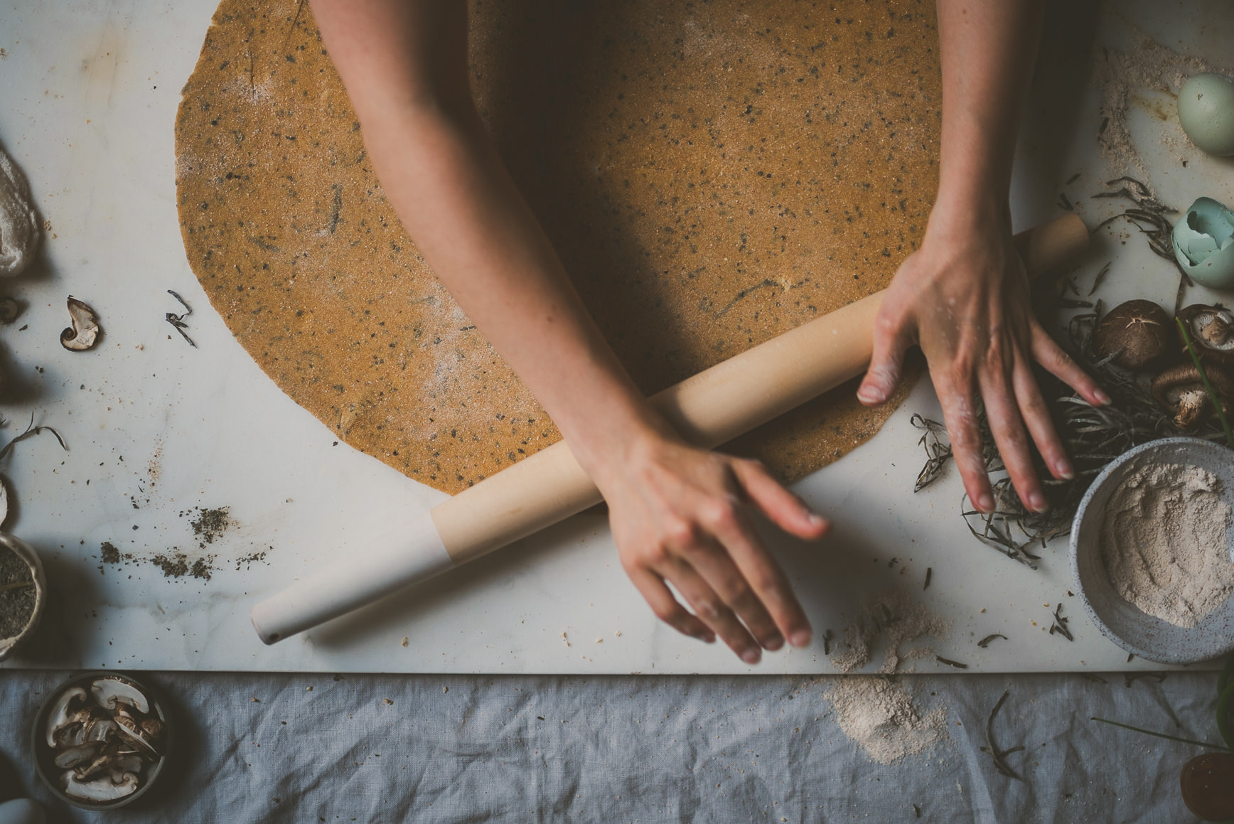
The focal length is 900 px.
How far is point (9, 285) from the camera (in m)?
0.55
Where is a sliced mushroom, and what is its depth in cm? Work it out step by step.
Pixel: (98, 787)
Opposite edges: (60, 786), (136, 787)
Size in the image = sqrt((136 - 60)^2 + (787 - 786)^2) = 76 px
Actual size: about 4.5 cm
Depth = focal length * actual size / size in the image = 900 * 4.5 / 76 = 53.3 cm
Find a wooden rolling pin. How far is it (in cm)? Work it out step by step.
Pixel: (566, 480)
Opposite edges: (258, 628), (1085, 227)
Size in the image = sqrt((1085 - 258)^2 + (628 - 227)^2) = 919 px
Actual size: about 50.1 cm
Depth = focal length * actual size / size in the image = 900 * 50.1 / 919 = 49.1 cm
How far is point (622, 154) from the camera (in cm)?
53.2
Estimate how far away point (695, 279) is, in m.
0.52
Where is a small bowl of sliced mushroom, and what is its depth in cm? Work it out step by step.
Pixel: (102, 740)
Opposite edges: (48, 786), (153, 694)
Size in the image = sqrt((153 - 48)^2 + (786 - 694)^2) = 140 px
Actual size: about 8.2 cm
Depth = focal length * actual size / size in the image = 900 * 8.2 / 140 = 52.7 cm
